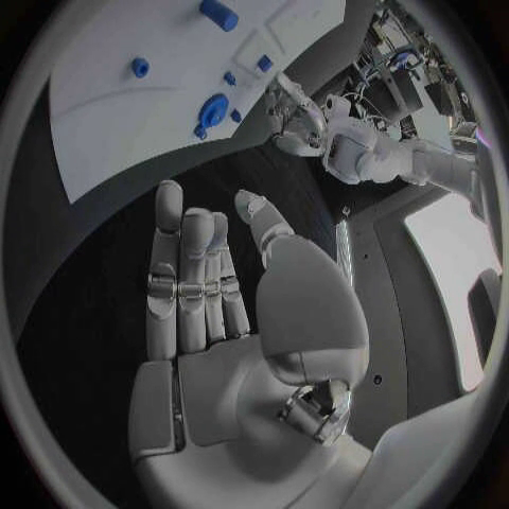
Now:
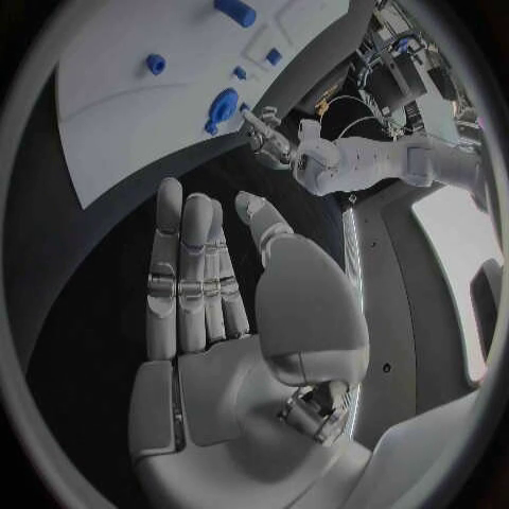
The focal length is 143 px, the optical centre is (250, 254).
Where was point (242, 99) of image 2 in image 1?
[233, 105]
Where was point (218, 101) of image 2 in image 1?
[208, 105]
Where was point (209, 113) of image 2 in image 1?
[199, 118]
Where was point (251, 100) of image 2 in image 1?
[243, 107]
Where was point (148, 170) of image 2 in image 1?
[138, 169]
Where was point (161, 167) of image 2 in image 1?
[151, 167]
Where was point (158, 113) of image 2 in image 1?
[147, 116]
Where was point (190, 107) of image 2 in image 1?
[179, 111]
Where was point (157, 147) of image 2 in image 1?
[146, 148]
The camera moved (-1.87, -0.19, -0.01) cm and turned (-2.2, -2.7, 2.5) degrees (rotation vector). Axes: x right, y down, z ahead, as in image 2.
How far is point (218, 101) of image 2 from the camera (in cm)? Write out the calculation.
In image 1: (208, 105)
Lens distortion: too large to triangulate
Depth by eye ≈ 17.6 cm
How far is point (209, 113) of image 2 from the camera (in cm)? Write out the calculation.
In image 1: (199, 118)
Lens distortion: too large to triangulate
Depth by eye ≈ 19.4 cm
